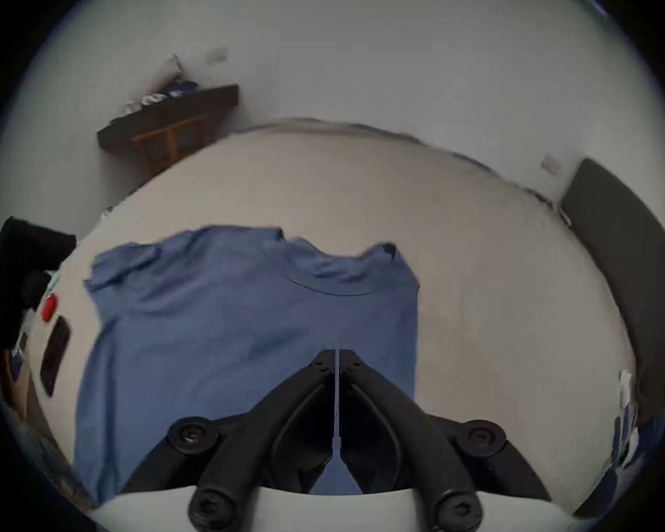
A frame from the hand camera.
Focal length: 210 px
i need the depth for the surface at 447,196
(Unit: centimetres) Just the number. 49
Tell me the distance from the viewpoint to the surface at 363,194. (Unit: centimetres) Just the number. 42
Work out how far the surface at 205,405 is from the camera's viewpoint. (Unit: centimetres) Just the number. 15
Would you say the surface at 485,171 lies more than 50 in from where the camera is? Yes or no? no
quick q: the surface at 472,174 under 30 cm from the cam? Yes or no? no
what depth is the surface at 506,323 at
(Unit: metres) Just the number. 0.24
